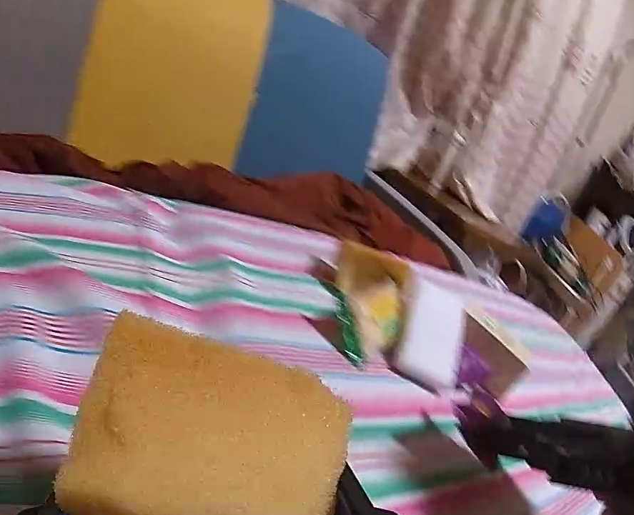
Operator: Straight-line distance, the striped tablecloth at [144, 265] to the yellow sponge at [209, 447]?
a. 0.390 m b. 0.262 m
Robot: b.
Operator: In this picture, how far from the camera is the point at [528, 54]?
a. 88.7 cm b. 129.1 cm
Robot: b.
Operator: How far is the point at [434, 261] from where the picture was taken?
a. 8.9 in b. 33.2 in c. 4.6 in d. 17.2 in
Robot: b.
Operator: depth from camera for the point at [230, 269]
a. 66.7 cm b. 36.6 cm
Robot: b.
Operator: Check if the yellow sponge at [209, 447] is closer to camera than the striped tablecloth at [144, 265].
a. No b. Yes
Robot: b.
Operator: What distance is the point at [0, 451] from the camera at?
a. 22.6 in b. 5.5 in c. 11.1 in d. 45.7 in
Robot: b.
